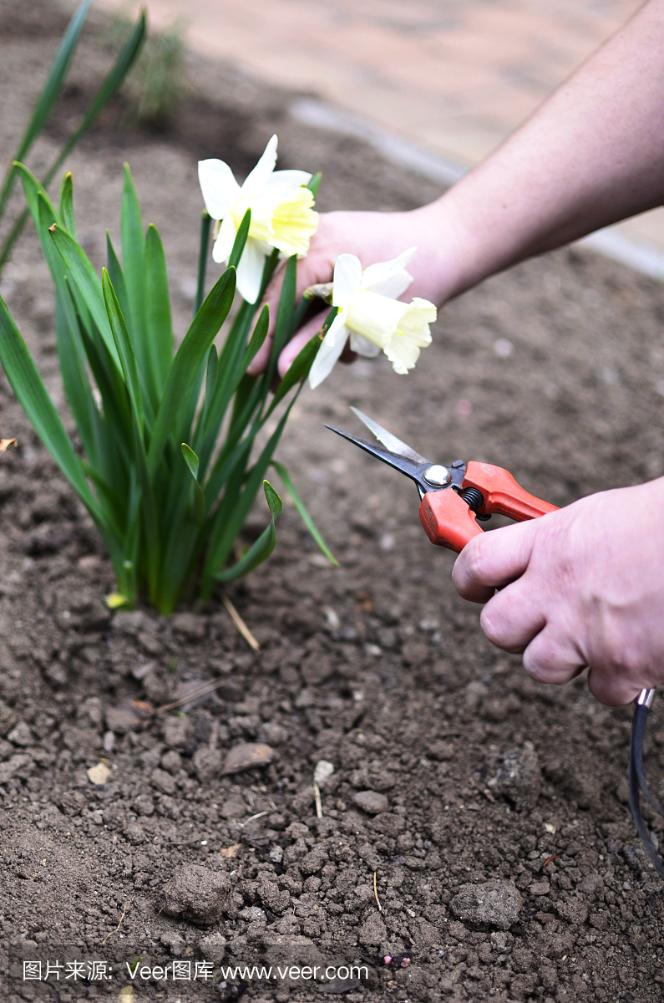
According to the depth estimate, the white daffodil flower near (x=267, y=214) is 0.54m from the camera.
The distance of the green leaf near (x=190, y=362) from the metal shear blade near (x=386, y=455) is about 0.11m.
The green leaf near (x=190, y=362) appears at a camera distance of 0.56m.
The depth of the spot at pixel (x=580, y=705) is 0.69m.
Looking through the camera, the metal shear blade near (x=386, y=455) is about 0.58m away.
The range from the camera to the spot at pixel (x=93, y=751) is 0.62m.
